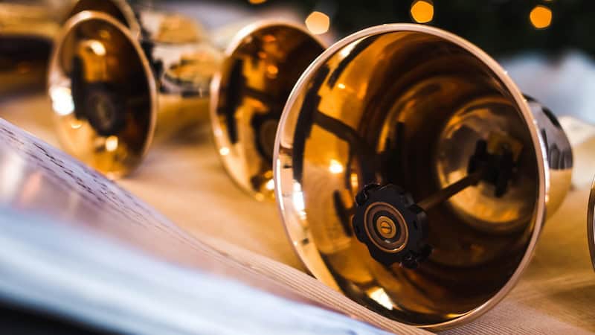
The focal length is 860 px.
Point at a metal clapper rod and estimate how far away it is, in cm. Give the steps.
Position in the image: (450, 190)
Edge pixels: (419, 206), (482, 173)
Size in pixels = √((482 - 419)² + (206 - 173)²) = 71 px
Real size ≈ 3.1 cm
Distance from the camera = focal length × real size / size in pixels = 860 × 3.1 / 71 = 37.5 cm
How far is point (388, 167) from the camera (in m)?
0.39
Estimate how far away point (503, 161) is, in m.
0.40
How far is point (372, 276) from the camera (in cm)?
35.6
